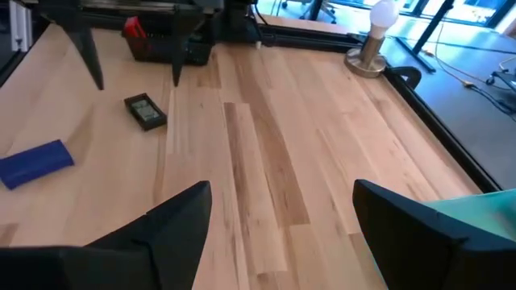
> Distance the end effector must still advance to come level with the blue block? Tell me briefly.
About 170 millimeters, forward only.
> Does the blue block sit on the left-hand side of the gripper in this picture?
yes
